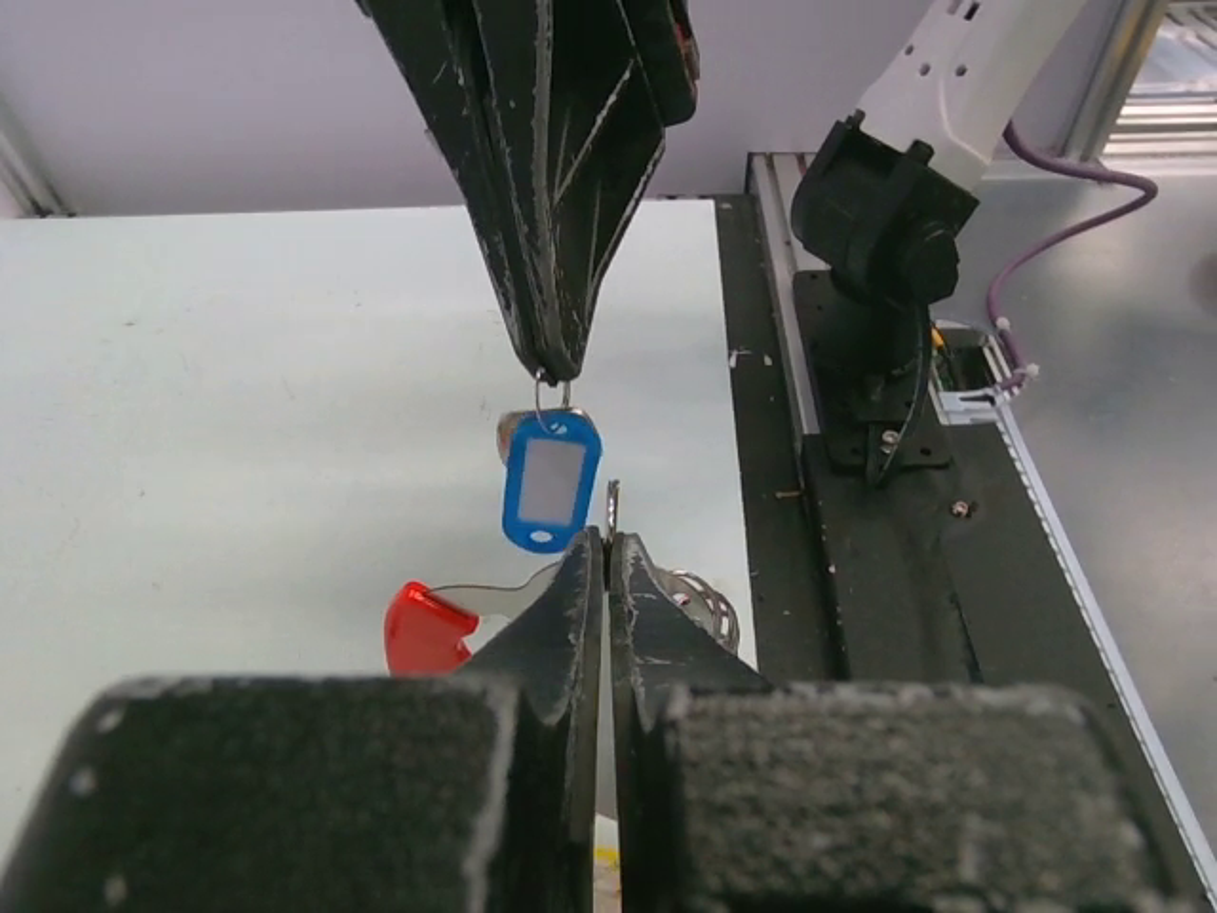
- estimated width of the blue plastic tag (cm): 2
- the blue plastic tag real-world length (cm): 3
- the blue plastic tag range from camera (cm): 17
